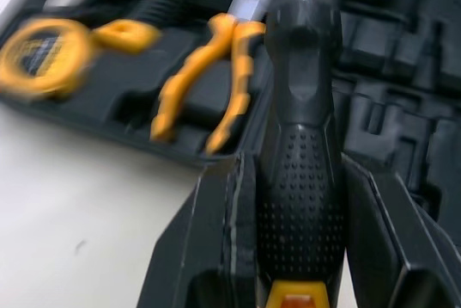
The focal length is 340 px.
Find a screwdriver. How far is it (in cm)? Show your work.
Position in the image: (302, 202)
Endpoints: (258, 160), (340, 160)
Size in pixels = 340 − 258 = 82 px
Actual size ≈ 1.9 cm
Depth = focal length × actual size ÷ size in pixels = 340 × 1.9 ÷ 82 = 7.9 cm
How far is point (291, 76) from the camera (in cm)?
8.5
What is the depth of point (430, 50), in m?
0.230
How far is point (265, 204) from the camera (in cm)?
7.8
